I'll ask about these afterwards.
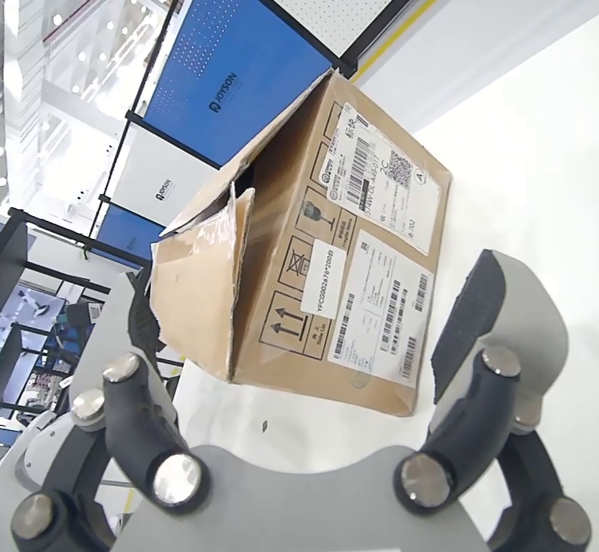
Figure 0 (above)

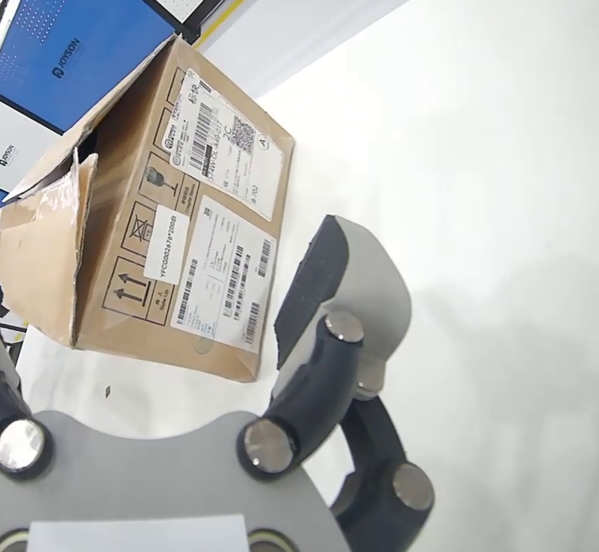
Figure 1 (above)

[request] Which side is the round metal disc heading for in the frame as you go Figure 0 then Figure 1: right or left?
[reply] Left
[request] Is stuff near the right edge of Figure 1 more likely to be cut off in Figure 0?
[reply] Yes
